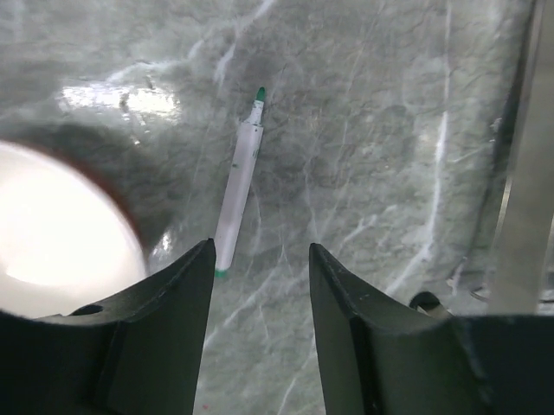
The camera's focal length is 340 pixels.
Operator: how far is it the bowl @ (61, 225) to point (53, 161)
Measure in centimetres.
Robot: approximately 6.4 centimeters
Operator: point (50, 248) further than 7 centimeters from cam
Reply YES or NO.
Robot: YES
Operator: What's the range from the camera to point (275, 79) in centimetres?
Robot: approximately 18.6 centimeters
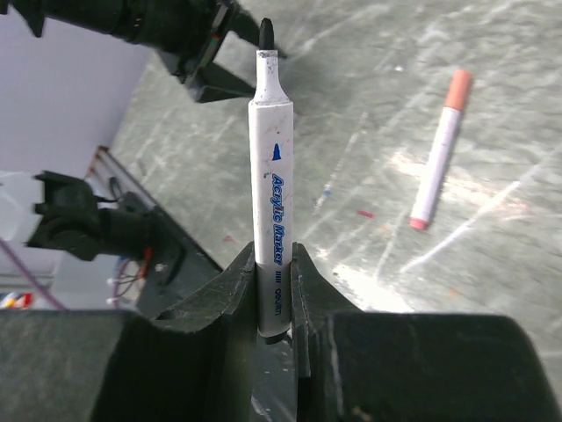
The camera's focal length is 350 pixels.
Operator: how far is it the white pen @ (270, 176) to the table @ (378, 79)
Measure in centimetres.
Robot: approximately 24.8 centimeters
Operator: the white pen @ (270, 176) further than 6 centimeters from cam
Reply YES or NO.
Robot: YES
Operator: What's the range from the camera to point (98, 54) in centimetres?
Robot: approximately 60.8 centimeters
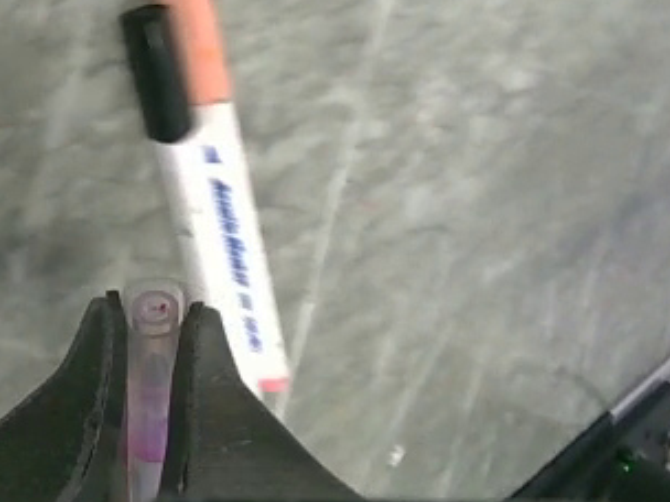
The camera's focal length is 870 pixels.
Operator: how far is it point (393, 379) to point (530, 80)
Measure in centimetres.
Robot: approximately 12.6 centimeters
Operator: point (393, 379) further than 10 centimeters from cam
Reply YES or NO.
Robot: YES
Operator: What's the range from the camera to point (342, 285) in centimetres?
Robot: approximately 28.3 centimeters
